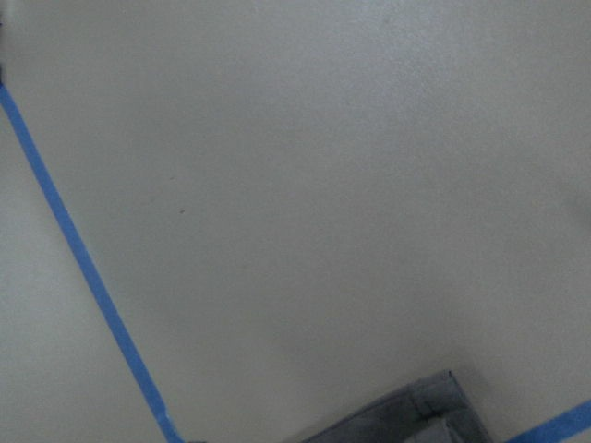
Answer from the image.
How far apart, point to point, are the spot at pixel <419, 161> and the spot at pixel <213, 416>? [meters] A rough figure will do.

0.17

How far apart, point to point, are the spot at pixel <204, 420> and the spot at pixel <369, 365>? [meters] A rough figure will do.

0.10

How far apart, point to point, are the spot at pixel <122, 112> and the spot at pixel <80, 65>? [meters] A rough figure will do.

0.05

